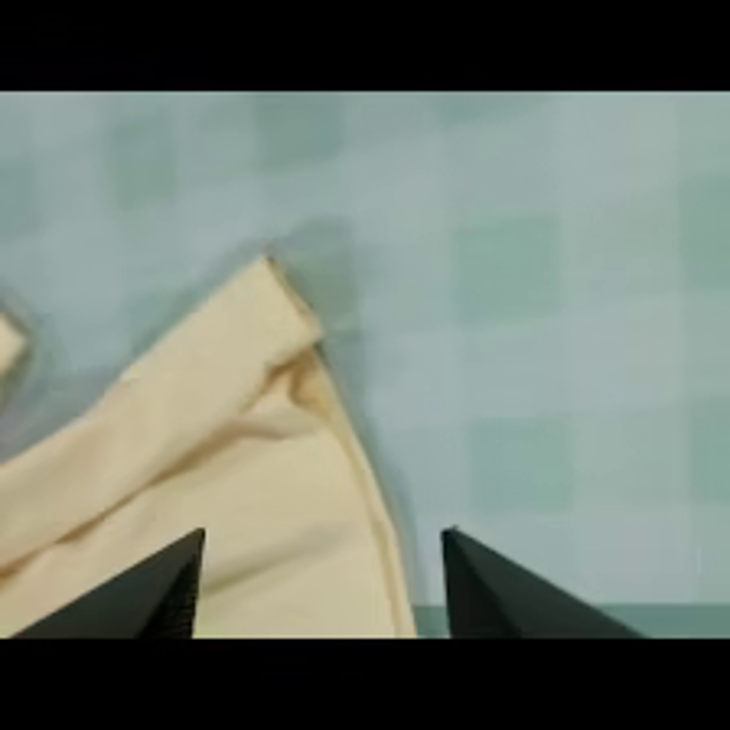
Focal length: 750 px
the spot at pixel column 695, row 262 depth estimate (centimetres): 27
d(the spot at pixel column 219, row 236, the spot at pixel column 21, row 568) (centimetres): 20
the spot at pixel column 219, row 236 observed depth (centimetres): 34
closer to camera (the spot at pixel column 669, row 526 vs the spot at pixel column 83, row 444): spot at pixel column 669, row 526
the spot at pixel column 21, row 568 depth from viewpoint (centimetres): 39
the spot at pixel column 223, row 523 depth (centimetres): 35
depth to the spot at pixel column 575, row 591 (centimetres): 30
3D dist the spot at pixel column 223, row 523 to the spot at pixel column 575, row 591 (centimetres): 16
